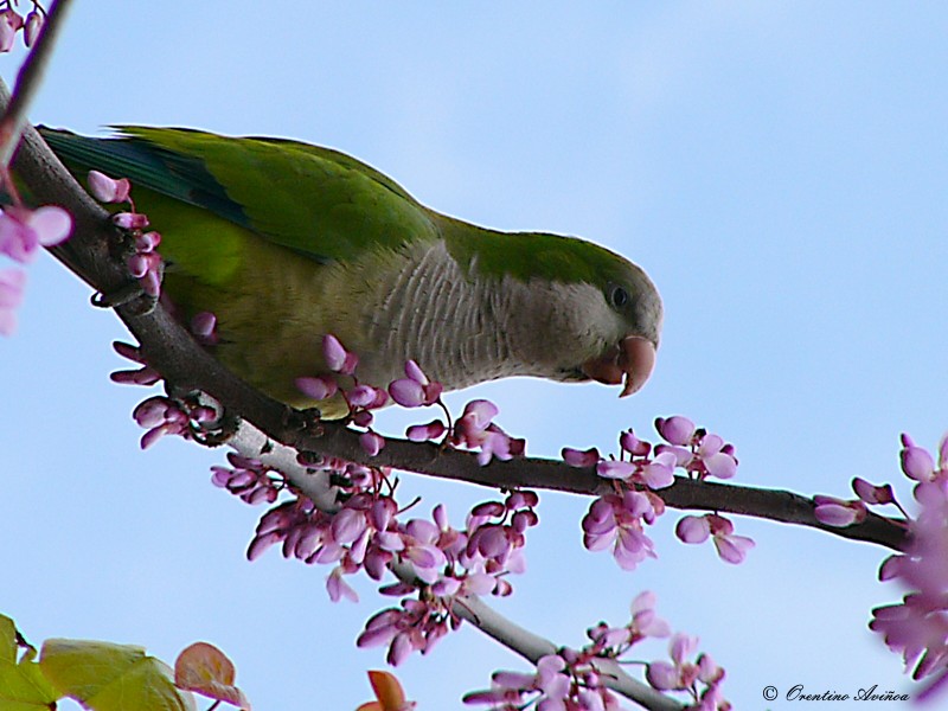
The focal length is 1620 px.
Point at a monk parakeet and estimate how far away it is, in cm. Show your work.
Pixel: (369, 268)
Opposite edges: (46, 140), (653, 353)
Apparent span = sqrt((653 - 46)^2 + (353 - 140)^2) = 643 px
Physical span ≈ 21.6 cm
Distance = focal length * physical span / apparent span = 1620 * 21.6 / 643 = 54.4 cm
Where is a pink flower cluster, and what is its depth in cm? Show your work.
Pixel: (390, 545)
Opposite edges: (215, 481), (508, 581)
Apparent span = sqrt((508 - 215)^2 + (581 - 481)^2) = 310 px
Physical span ≈ 9.5 cm
Distance = focal length * physical span / apparent span = 1620 * 9.5 / 310 = 49.6 cm
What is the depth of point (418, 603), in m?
0.500
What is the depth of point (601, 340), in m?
0.580
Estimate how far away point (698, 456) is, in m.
0.442
